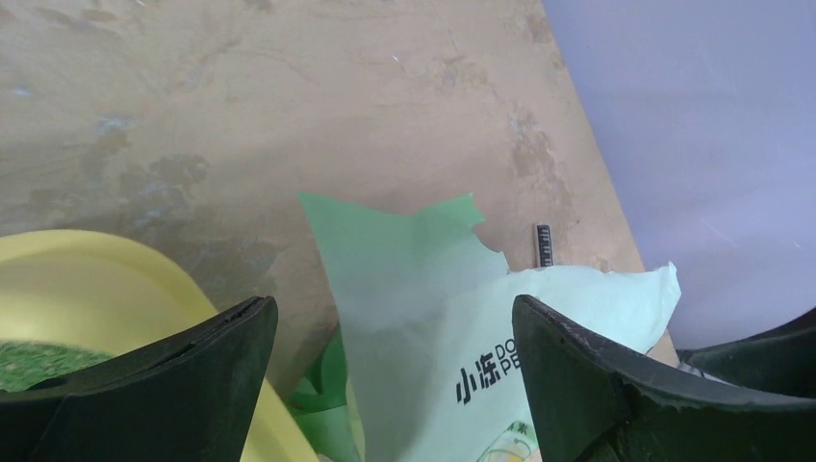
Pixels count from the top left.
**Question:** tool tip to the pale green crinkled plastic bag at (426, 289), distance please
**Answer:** The distance from the fingertips to the pale green crinkled plastic bag at (426, 289) is 2.6 cm.

